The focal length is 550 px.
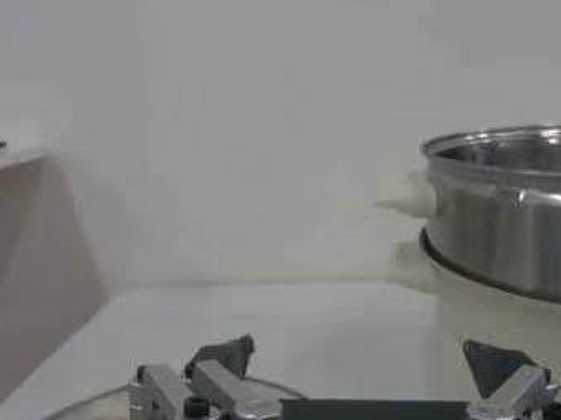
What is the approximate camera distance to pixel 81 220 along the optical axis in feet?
2.46

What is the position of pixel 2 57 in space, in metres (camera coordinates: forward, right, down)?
(0.726, -0.345, -0.191)

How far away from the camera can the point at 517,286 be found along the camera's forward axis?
30.0 centimetres

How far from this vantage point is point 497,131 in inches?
19.16

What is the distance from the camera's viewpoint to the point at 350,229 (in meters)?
0.70

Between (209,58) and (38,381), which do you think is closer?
(38,381)

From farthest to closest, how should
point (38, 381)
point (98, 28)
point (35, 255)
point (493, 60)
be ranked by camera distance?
point (35, 255) → point (98, 28) → point (493, 60) → point (38, 381)

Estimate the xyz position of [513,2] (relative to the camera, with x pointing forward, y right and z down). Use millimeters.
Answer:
(629, 279, -248)

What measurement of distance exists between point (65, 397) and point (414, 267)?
355 mm

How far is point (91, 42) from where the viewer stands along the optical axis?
2.318ft

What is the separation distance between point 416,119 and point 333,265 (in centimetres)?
21.4

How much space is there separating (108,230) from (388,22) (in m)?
0.45

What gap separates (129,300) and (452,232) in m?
0.50

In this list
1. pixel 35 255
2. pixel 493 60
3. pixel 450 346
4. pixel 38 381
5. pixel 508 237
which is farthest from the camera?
pixel 35 255

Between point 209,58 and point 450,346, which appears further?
point 209,58

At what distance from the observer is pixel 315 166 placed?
69.6 centimetres

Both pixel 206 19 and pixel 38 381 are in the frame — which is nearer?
pixel 38 381

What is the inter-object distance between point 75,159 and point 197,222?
17.6 centimetres

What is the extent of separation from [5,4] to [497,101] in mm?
618

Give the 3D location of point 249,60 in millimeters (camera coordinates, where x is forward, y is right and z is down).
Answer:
(684, -36, -184)

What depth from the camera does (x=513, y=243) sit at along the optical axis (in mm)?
299

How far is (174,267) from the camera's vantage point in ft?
2.44

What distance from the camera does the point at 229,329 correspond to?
611 millimetres
